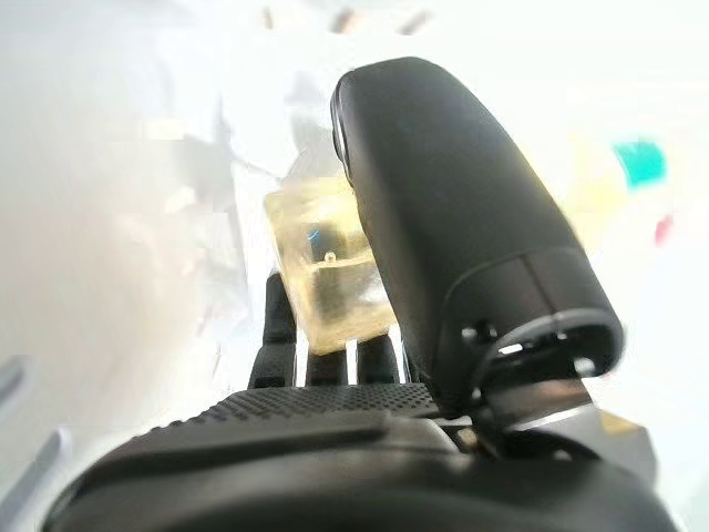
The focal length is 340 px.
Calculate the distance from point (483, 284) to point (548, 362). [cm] 1.8 cm
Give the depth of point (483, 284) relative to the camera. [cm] 4.8 cm
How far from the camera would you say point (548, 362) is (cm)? 5.3 cm
